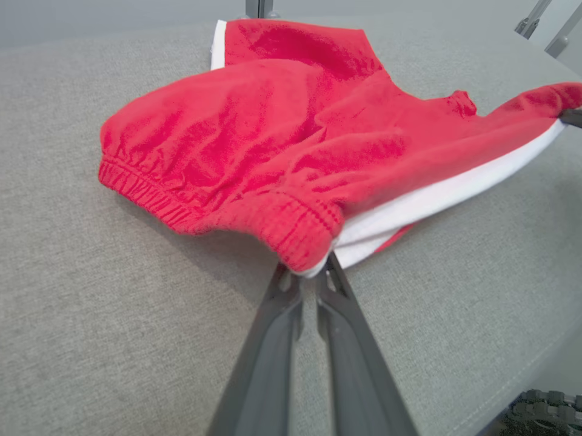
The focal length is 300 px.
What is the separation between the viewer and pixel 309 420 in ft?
0.548

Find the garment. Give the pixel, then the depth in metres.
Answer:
(291, 140), 0.218 metres

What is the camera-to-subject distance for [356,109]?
24.6cm

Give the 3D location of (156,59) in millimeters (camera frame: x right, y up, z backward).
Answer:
(-139, 164, -311)

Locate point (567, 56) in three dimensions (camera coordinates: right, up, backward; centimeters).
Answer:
(93.0, 54.7, -88.4)

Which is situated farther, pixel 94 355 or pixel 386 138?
pixel 386 138

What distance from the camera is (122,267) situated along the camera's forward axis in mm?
189

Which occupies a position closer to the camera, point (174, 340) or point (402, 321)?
point (174, 340)

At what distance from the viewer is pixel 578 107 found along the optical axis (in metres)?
0.223

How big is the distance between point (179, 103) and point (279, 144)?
0.245 feet

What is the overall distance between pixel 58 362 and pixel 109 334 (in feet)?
0.086

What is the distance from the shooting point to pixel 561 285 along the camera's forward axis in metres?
0.240

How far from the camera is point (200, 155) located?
19.9 cm

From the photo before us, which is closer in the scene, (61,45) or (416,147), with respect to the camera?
(416,147)

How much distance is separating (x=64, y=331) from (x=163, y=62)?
0.861 feet

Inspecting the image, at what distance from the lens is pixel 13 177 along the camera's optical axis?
21.2 centimetres

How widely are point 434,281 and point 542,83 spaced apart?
0.427 m

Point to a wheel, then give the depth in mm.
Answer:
(570, 414), 359 mm

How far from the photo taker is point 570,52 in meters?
0.876
